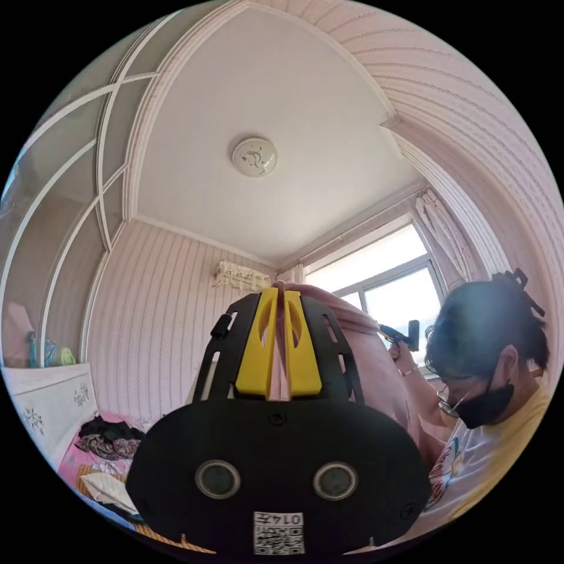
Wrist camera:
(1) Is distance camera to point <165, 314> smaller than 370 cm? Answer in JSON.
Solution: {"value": true}
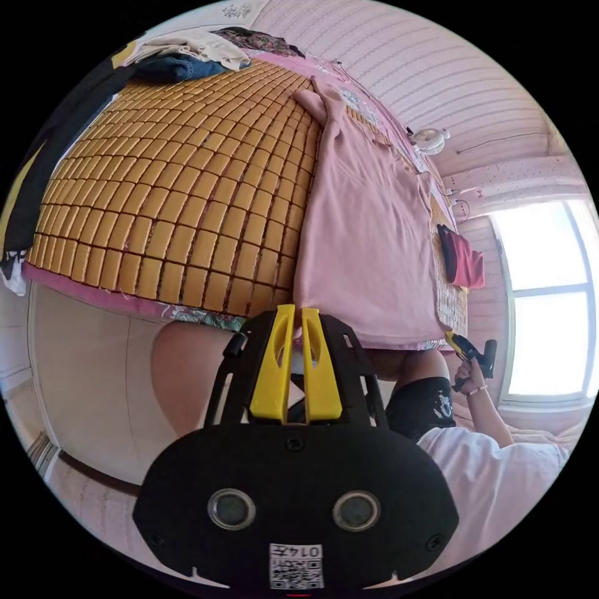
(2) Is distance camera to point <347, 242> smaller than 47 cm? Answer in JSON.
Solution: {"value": true}
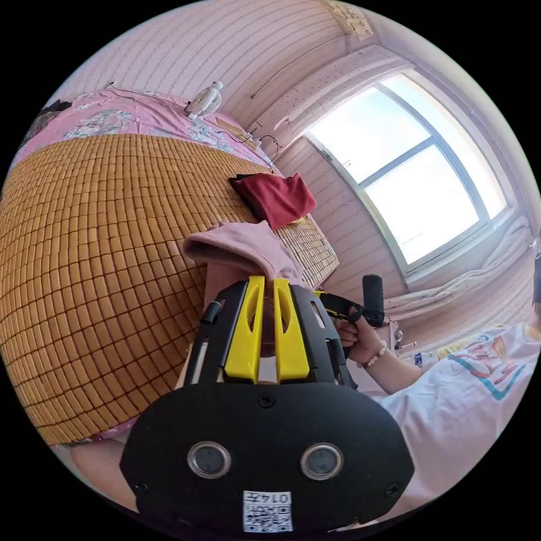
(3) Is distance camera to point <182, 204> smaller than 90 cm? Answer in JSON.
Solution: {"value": true}
